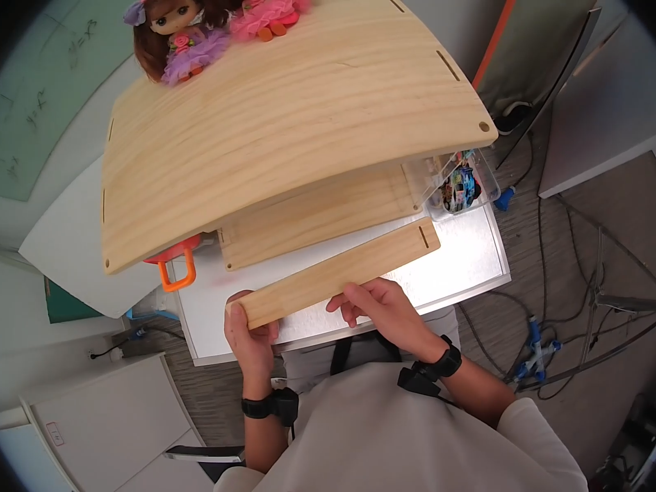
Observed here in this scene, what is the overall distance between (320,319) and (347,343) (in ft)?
0.556

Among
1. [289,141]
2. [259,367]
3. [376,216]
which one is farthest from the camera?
[376,216]

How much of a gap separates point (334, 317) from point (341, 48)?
340mm

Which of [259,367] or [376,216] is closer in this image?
[259,367]

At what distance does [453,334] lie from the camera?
489mm

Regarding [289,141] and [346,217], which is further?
[346,217]

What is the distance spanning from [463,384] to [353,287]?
0.213 metres

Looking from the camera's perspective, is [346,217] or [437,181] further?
[346,217]

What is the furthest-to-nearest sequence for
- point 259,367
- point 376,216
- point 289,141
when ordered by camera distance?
point 376,216 → point 259,367 → point 289,141

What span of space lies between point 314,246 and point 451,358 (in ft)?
0.836

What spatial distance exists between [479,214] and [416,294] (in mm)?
167

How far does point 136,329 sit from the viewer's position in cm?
108.5

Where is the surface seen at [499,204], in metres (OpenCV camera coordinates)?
(0.756, -0.195, 0.916)

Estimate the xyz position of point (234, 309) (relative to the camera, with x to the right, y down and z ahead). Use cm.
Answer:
(-12.2, 8.0, 30.3)

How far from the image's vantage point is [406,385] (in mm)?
287

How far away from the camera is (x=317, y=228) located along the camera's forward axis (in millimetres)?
374

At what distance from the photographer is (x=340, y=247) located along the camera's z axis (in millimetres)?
379

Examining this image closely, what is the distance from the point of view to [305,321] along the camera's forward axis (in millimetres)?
372

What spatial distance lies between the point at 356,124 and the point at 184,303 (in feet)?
1.577

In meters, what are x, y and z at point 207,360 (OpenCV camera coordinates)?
(-0.224, 0.206, 0.392)

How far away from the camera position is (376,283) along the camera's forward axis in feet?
1.019

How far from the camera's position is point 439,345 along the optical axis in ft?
0.936

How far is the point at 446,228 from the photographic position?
35.6 cm
